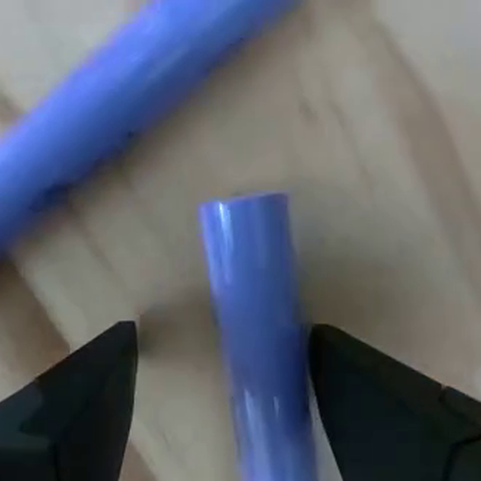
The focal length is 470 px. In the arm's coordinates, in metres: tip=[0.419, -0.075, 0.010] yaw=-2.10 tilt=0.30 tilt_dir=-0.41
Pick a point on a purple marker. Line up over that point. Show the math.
Purple marker: pixel (258, 350)
Where the gripper would land: (233, 348)
Error right in the picture ≈ 0.005 m
Error up in the picture ≈ 0.002 m
Picture right, in the arm's axes = (cos(yaw), sin(yaw)) = (cos(-2.10), sin(-2.10)) = (-0.505, -0.863)
Picture up, in the arm's axes = (-sin(yaw), cos(yaw)) = (0.863, -0.505)
Move = error right · picture right + error up · picture up = 0.005 · (-0.505, -0.863) + 0.002 · (0.863, -0.505) = (-0.001, -0.005) m
Target = tip + move = (0.419, -0.075) + (-0.001, -0.005) = (0.418, -0.080) m
Length of the move = √((-0.001)² + (-0.005)²) = 0.005 m
Already lined up (within 0.02 m)? 0.005 < 0.02, so yes
